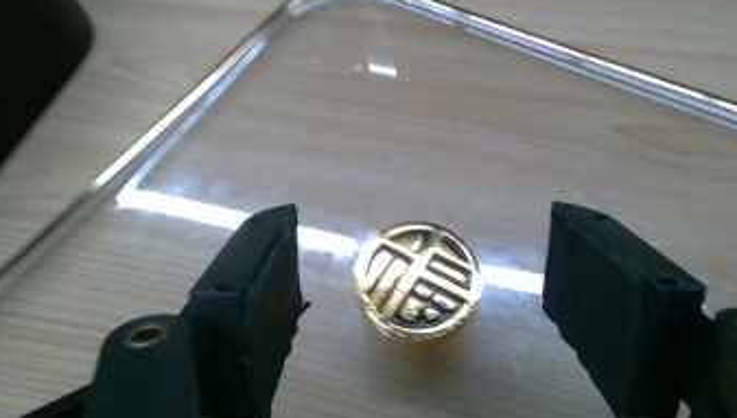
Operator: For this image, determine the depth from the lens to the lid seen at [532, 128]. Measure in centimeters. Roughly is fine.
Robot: 18 cm
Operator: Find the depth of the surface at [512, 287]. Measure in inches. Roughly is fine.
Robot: 6 in
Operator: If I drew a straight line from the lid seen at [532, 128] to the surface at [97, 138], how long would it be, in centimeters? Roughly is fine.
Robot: 18 cm
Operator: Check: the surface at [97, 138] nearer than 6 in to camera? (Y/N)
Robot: N
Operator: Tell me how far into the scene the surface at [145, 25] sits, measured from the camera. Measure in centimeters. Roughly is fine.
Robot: 23 cm
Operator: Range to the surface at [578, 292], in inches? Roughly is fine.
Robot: 3 in
